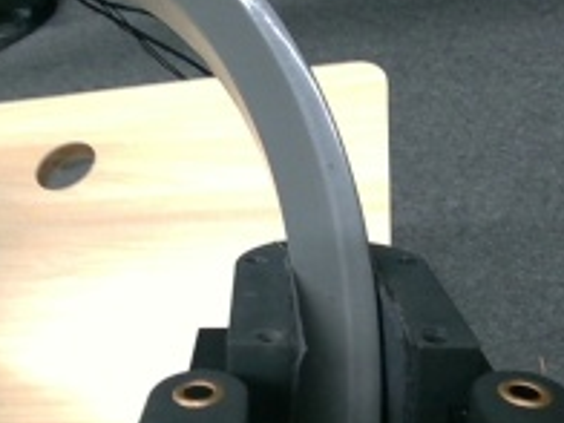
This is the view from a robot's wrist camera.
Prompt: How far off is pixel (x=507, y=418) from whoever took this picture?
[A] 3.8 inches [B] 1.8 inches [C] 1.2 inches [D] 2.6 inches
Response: [D]

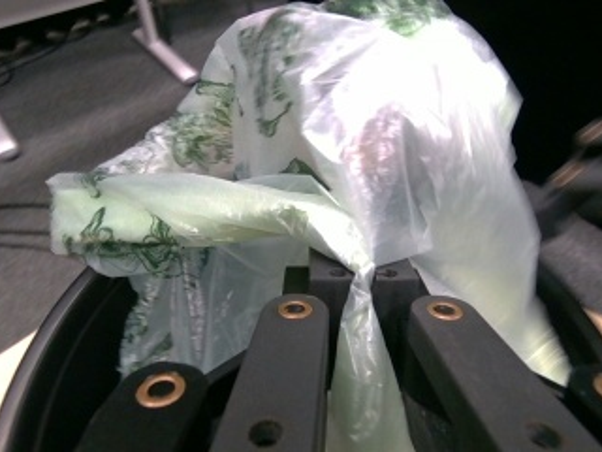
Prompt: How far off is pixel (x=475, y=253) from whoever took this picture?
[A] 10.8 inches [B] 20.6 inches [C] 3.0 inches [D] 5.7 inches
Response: [D]

